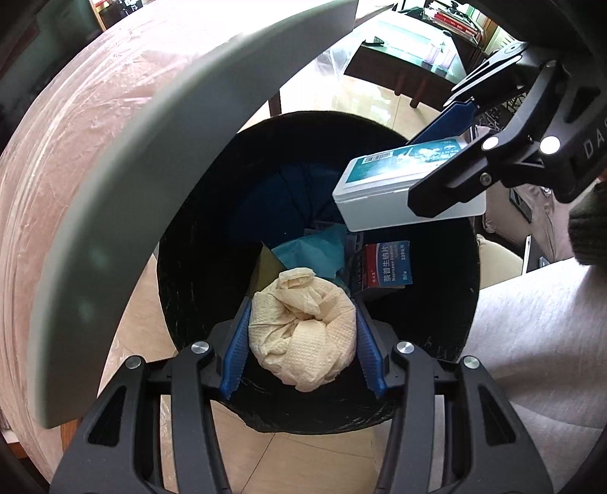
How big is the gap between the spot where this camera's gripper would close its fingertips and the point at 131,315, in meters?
0.834

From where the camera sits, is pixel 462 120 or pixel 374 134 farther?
pixel 374 134

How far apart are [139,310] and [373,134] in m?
0.864

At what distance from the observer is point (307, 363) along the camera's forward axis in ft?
0.284

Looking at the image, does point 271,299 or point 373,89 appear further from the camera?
point 373,89

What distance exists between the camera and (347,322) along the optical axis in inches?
3.87

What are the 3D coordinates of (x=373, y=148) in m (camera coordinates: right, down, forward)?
(0.060, -0.082, 0.174)

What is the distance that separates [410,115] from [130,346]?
1.666 metres

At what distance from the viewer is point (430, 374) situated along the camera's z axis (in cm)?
5.3

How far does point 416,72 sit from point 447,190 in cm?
61.3

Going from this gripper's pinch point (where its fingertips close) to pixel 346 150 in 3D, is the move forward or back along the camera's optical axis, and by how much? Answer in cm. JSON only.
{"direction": "forward", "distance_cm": 4.7}

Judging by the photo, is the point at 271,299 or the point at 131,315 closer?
the point at 271,299

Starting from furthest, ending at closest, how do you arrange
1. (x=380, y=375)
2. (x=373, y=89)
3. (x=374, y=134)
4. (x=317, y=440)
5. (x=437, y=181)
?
1. (x=373, y=89)
2. (x=317, y=440)
3. (x=374, y=134)
4. (x=437, y=181)
5. (x=380, y=375)

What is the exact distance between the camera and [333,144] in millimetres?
173

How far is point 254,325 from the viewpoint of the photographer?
0.320 feet

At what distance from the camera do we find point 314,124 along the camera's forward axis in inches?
6.13

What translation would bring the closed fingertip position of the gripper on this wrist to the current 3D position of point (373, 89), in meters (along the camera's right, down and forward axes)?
(0.413, -0.937, 0.925)

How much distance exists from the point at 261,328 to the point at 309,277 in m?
0.033

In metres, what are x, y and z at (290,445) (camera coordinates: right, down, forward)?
(-0.035, 0.644, 0.559)

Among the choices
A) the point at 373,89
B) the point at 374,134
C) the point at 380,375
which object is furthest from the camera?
the point at 373,89

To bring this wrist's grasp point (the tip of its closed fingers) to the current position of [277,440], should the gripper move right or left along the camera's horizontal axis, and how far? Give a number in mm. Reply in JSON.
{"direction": "left", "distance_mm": 75}

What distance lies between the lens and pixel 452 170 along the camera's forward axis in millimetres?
86

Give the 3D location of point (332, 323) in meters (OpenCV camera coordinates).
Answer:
(0.014, 0.033, 0.099)

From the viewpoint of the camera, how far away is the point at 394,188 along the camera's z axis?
111mm

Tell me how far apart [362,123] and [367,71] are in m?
0.559

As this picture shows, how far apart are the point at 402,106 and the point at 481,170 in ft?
4.317

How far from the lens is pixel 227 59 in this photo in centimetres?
7.5
